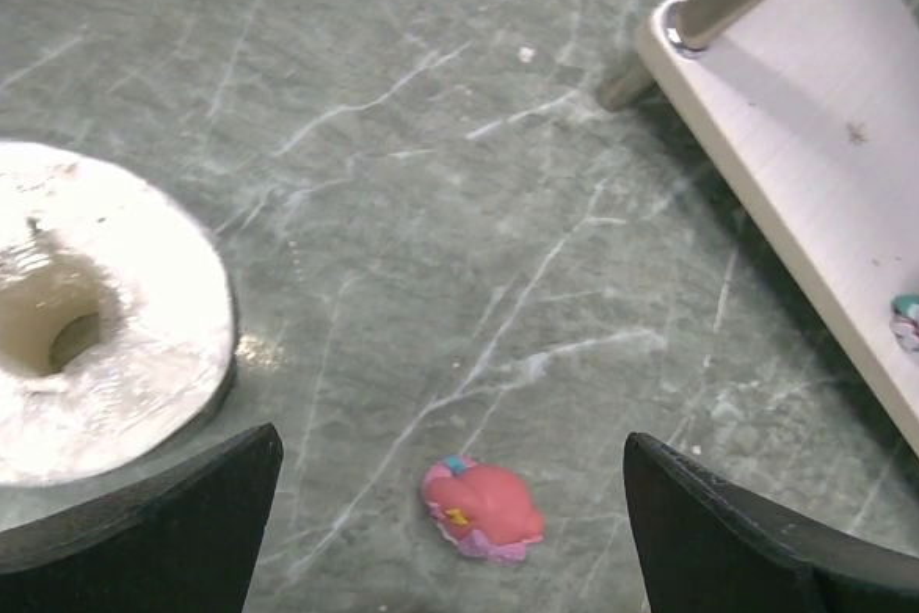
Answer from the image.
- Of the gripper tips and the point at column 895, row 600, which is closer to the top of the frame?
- The gripper tips are nearer the top of the frame than the point at column 895, row 600.
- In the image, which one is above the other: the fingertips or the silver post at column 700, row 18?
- In the image, the silver post at column 700, row 18 is above the fingertips.
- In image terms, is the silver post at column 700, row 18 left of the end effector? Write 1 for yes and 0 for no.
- 0
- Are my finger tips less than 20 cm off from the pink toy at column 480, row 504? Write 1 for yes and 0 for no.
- 1
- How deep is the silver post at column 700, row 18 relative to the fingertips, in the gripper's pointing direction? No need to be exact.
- 25 cm from the fingertips.
